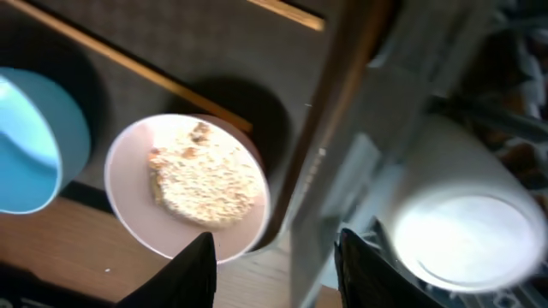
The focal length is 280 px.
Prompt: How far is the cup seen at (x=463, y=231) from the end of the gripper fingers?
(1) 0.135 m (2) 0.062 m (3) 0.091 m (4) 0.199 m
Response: 3

